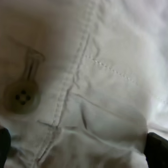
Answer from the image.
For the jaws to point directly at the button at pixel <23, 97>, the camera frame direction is up.
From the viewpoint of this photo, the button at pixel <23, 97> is 84 mm away.
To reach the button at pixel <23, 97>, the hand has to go left.
